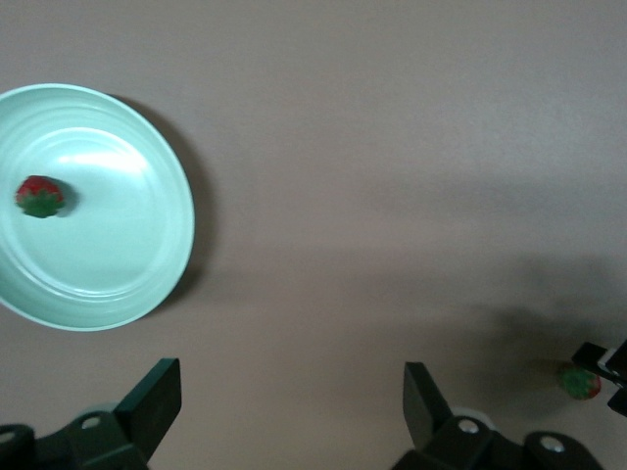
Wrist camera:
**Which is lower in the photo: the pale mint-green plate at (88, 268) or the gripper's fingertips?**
The gripper's fingertips.

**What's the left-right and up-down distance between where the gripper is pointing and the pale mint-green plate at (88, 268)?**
0.190 meters left; 0.021 meters up.

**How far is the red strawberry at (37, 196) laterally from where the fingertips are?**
0.207 meters left.

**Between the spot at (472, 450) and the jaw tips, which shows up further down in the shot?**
The spot at (472, 450).

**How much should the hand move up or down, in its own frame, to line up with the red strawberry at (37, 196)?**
0.084 meters up.

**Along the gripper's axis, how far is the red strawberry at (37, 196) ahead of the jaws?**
~0.136 meters.

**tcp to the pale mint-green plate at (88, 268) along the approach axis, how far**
~0.169 meters.

